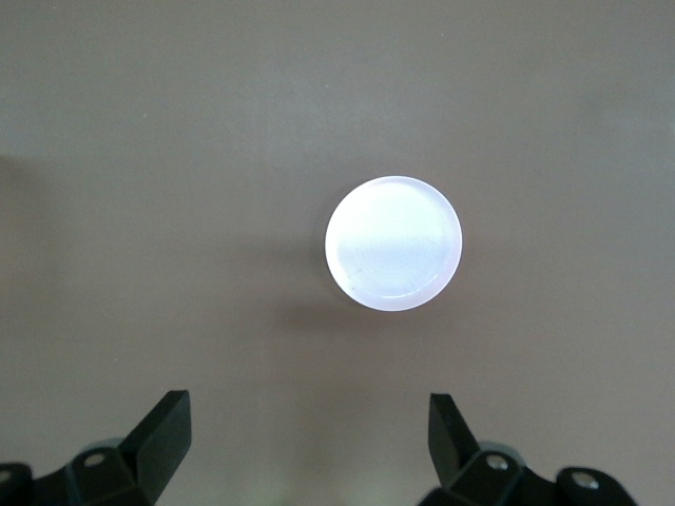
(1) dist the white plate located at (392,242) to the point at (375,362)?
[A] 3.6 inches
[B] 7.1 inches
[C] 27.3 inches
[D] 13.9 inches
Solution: B
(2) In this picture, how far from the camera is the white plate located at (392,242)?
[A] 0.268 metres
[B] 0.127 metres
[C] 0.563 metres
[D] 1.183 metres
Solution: C
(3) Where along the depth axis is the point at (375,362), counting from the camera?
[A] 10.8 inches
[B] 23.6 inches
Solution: B
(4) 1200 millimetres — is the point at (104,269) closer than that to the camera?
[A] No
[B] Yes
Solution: B
